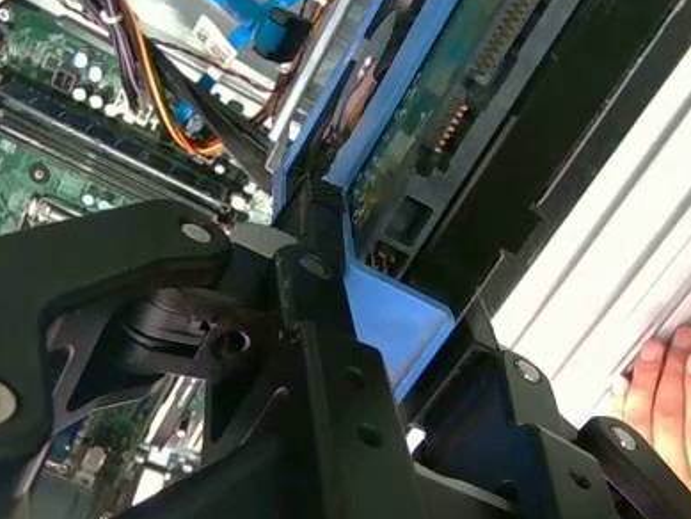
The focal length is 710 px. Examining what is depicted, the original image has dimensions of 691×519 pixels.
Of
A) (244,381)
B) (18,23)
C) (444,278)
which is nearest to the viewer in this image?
(244,381)

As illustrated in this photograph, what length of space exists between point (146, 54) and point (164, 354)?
251 mm

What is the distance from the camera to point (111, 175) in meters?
0.396

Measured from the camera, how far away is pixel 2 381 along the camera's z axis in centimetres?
7.0

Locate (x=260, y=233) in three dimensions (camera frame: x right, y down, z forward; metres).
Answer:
(-0.016, -0.005, 0.133)

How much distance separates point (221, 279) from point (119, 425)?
391 millimetres

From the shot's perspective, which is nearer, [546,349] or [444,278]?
[444,278]

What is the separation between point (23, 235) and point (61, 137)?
318mm

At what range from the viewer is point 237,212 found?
0.395 meters

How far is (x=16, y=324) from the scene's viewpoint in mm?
78

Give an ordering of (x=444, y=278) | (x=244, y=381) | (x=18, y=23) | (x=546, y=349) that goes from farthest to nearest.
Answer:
(x=546, y=349) > (x=18, y=23) > (x=444, y=278) > (x=244, y=381)

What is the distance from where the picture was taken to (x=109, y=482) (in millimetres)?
448

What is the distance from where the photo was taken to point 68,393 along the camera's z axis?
0.097 meters

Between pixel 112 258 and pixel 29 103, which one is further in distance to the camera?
pixel 29 103

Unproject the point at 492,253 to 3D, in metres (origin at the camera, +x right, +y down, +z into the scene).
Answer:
(0.028, -0.001, 0.135)

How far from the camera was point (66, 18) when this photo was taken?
1.217 ft

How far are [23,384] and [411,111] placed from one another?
10.3 centimetres

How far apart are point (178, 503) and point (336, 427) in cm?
2.0

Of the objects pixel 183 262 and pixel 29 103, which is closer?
pixel 183 262

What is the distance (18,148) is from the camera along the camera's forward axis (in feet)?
1.290

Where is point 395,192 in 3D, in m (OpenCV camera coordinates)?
(0.010, -0.013, 0.142)

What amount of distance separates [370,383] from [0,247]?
0.165 feet

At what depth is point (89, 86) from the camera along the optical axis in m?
0.374
